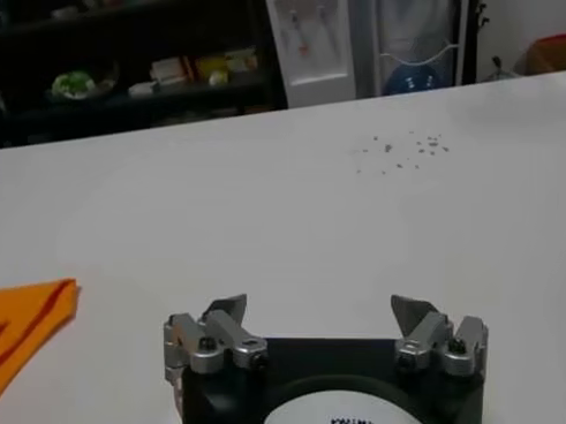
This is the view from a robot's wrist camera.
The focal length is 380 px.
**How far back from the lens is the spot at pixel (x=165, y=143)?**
0.63 metres or so.

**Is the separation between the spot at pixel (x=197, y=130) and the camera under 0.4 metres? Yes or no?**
No.

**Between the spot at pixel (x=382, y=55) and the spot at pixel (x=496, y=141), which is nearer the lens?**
The spot at pixel (x=496, y=141) is nearer.

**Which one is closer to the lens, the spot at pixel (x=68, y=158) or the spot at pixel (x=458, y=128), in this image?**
The spot at pixel (x=458, y=128), I think.

